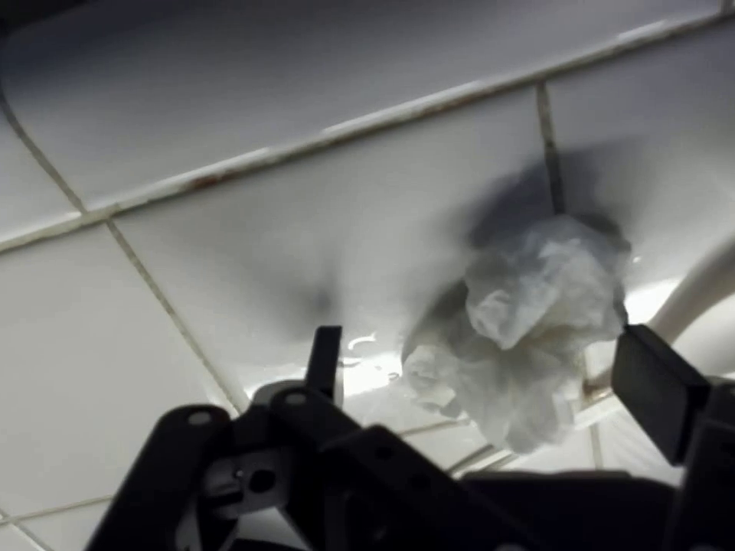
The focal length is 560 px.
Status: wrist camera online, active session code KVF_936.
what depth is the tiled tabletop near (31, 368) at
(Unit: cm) 17.6 cm
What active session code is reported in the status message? KVF_936
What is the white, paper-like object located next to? It is next to the black gripper, in front of the tiled surface.
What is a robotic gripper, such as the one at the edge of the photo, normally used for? It is normally used for grasping, holding and moving objects.
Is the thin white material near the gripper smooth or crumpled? It is crumpled.
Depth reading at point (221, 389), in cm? 18.2 cm
